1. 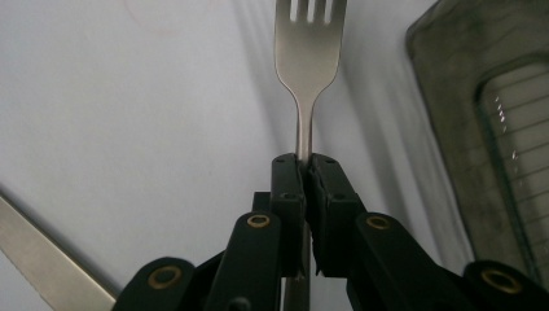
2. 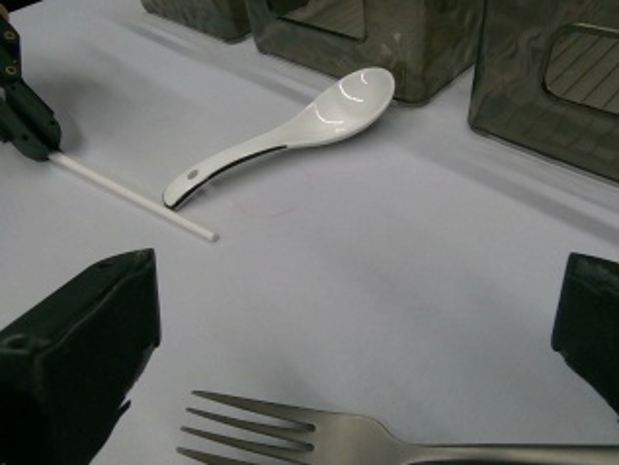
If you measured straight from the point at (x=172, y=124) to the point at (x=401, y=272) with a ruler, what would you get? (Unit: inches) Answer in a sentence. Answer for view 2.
The 3D distance between the point at (x=172, y=124) and the point at (x=401, y=272) comes to 7.2 inches.
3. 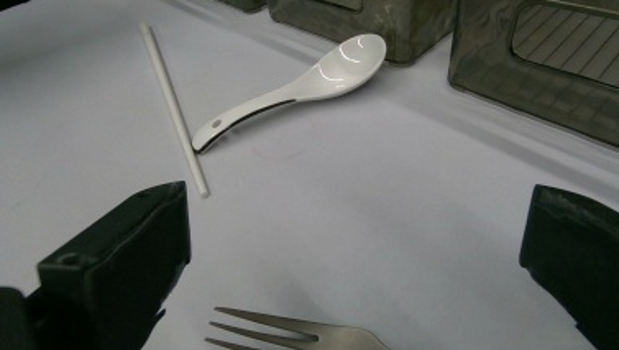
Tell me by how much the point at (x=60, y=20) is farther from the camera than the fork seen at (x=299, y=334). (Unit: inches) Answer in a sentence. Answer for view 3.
Relative to the camera, the point at (x=60, y=20) is deeper than the fork seen at (x=299, y=334) by 10.5 inches.
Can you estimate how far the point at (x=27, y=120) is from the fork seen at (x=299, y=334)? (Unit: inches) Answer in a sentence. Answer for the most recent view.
distance from the fork seen at (x=299, y=334) to the point at (x=27, y=120) is roughly 10.9 inches
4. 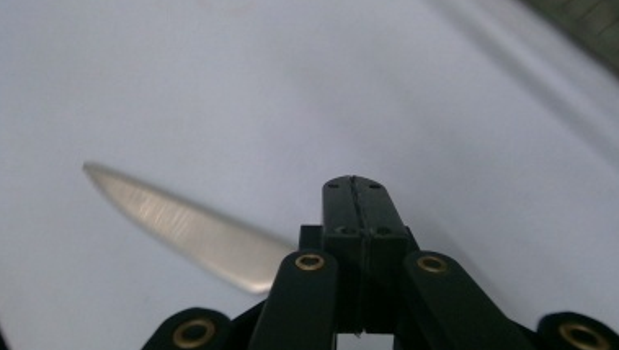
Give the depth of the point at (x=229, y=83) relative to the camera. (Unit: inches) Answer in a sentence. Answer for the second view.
The distance from the camera to the point at (x=229, y=83) is 11.6 inches.
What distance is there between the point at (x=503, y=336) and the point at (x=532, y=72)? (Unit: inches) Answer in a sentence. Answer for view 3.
Measured point to point, the point at (x=503, y=336) and the point at (x=532, y=72) are 5.0 inches apart.
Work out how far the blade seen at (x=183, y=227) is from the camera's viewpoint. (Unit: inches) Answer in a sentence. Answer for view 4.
The estimated depth of the blade seen at (x=183, y=227) from the camera is 5.8 inches.
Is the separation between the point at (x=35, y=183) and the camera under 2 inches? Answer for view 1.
No
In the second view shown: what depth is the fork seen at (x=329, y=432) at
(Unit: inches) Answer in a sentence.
From the lens, the fork seen at (x=329, y=432) is about 5.3 inches away.
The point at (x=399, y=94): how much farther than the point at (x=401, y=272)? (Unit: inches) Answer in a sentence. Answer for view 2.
The depth offset of the point at (x=399, y=94) relative to the point at (x=401, y=272) is 2.7 inches.
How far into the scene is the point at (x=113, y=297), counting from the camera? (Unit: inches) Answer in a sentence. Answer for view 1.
Measured from the camera, the point at (x=113, y=297) is 4.8 inches away.
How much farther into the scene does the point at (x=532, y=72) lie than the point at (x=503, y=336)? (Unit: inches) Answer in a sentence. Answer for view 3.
The camera's distance to the point at (x=532, y=72) is greater than its distance to the point at (x=503, y=336) by 1.9 inches.
